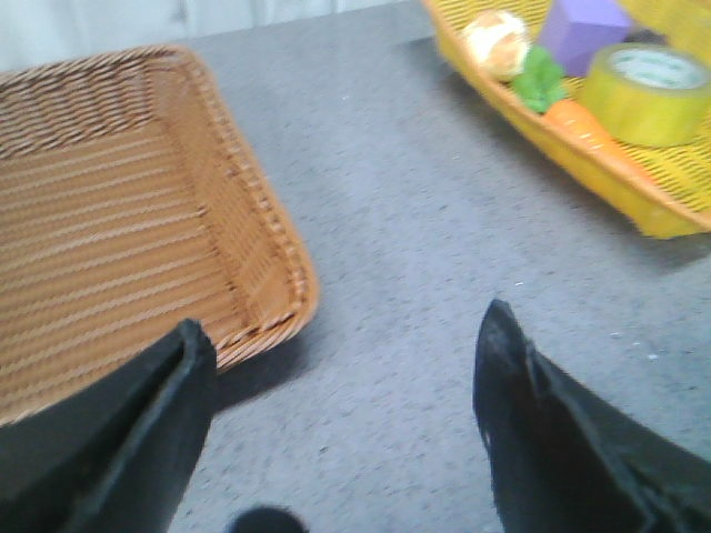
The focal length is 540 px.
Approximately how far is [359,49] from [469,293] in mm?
380

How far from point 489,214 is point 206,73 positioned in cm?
26.1

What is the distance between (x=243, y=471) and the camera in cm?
29.3

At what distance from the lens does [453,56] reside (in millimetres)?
517

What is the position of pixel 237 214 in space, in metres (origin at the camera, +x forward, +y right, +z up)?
(0.366, -0.080, 0.018)

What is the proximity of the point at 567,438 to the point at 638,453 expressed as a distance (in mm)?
11

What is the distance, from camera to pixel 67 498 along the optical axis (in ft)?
0.211

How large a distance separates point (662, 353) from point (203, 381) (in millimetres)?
333

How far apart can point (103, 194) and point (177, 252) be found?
0.096m

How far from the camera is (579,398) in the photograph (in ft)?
0.273

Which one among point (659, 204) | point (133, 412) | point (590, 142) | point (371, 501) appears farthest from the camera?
point (590, 142)

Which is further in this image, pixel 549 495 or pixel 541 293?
pixel 541 293

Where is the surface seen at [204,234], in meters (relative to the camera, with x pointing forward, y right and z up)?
(0.400, -0.111, 0.005)

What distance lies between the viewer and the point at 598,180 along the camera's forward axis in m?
0.407

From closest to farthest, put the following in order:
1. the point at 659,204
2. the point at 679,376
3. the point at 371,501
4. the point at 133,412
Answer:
1. the point at 133,412
2. the point at 371,501
3. the point at 679,376
4. the point at 659,204

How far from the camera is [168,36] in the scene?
64.1cm

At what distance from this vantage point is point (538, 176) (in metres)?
0.474

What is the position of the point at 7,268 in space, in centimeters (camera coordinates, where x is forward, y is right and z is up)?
(37.9, -24.1, -1.8)

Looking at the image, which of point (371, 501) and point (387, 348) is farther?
point (387, 348)

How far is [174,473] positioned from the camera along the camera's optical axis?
3.62 inches

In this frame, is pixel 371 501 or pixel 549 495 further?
pixel 371 501

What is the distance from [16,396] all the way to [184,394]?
28.0 cm

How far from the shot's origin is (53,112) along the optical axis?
47.0 cm
